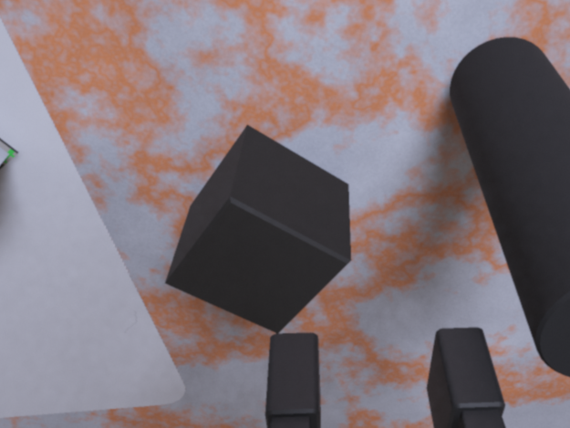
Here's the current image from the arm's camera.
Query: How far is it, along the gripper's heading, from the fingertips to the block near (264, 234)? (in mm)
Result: The approach depth from the fingertips to the block near (264, 234) is about 40 mm.
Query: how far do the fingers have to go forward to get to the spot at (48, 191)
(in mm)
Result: The forward distance from the fingertips along the tool axis to the spot at (48, 191) is 79 mm.
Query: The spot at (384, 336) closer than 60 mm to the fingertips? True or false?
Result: false
